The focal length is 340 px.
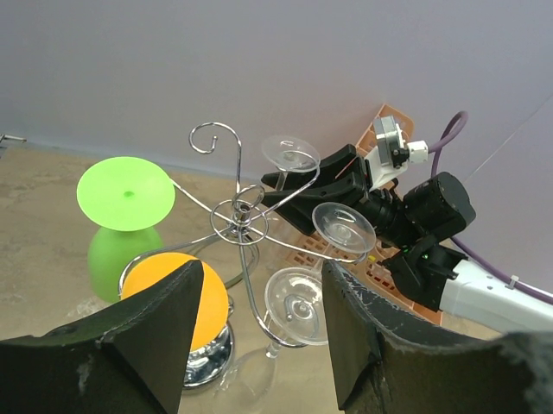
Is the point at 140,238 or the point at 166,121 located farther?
the point at 166,121

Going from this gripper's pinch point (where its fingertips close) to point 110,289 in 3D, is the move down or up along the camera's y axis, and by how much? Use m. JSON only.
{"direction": "down", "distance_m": 0.051}

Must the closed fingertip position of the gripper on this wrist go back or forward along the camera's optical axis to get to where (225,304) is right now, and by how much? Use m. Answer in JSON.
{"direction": "forward", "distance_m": 0.098}

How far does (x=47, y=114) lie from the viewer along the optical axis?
674mm

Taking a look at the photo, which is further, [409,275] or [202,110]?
[202,110]

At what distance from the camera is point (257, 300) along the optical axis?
635 mm

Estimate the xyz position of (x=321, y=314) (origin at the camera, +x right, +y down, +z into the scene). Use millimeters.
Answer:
(32, 82, 265)

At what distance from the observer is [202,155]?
0.81 m

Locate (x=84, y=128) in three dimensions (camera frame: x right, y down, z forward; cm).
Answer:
(-41.9, -17.5, 70.9)

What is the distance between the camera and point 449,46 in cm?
67.9

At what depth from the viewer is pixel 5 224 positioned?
0.57 m

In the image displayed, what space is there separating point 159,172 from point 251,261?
1.355ft

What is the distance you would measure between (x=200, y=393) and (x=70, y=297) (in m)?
0.25

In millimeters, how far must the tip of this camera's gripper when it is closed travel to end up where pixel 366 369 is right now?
77

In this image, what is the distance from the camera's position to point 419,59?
27.27 inches

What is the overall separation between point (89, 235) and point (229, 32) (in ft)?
1.47

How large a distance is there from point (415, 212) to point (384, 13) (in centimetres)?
43.6

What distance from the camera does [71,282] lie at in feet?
1.77

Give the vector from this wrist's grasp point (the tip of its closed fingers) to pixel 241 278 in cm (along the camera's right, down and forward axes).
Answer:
(-6.8, 10.7, 50.4)

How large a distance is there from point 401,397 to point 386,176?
327mm

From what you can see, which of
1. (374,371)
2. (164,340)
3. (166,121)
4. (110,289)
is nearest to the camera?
(374,371)

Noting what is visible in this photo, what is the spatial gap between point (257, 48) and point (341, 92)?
0.21m

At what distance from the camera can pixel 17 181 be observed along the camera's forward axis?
24.66 inches

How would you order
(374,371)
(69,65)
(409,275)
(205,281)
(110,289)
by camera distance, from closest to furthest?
(374,371) → (205,281) → (110,289) → (409,275) → (69,65)

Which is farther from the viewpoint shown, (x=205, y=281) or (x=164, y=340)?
(x=205, y=281)

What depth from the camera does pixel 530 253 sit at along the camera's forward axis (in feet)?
2.63

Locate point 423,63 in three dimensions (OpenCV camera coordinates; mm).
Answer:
(300, -308, 699)
